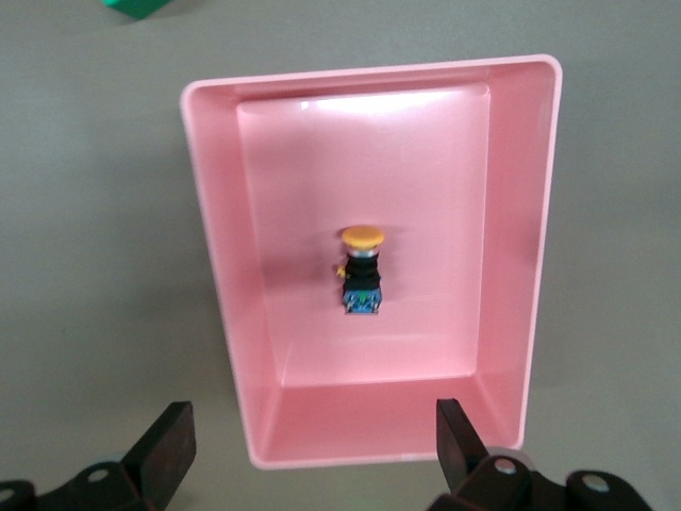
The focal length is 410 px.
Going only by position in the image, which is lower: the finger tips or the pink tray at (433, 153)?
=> The finger tips are lower in the image.
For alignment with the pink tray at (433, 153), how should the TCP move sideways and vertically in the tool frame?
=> Go 9.3 cm to the right and 12.7 cm up.
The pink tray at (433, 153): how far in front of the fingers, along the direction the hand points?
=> It's 21.8 cm.
